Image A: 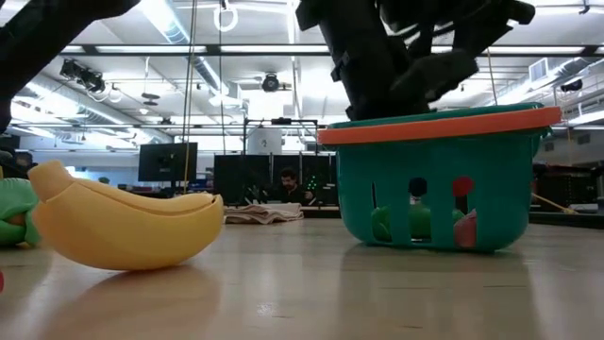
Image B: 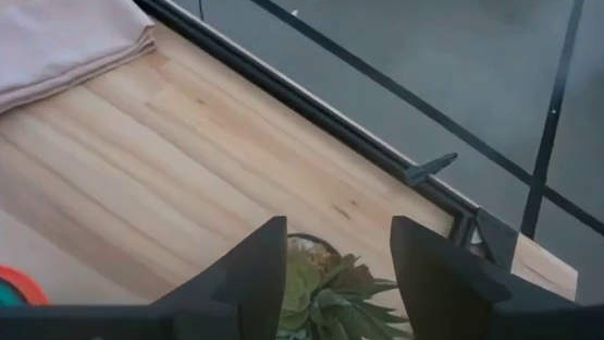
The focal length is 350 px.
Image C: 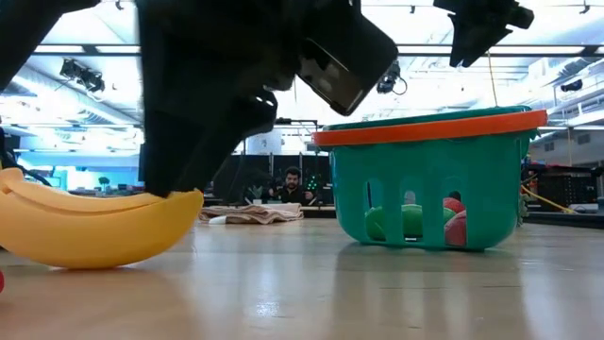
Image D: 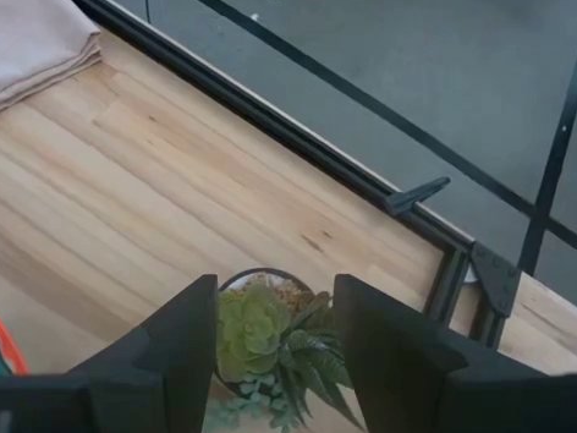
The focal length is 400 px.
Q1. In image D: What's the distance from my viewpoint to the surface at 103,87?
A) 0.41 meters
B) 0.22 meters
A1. A

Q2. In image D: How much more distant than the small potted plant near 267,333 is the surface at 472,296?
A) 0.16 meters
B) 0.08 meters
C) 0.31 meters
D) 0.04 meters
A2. A

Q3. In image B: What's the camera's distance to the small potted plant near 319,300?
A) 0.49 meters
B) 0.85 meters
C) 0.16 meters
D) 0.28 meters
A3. D

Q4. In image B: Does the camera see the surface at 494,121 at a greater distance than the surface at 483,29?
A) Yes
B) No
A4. B

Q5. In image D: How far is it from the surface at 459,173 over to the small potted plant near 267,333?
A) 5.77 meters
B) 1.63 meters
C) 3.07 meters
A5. B

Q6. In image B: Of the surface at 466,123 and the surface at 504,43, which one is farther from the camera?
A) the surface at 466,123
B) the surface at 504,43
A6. B

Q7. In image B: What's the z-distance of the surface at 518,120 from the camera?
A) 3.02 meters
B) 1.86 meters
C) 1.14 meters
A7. B

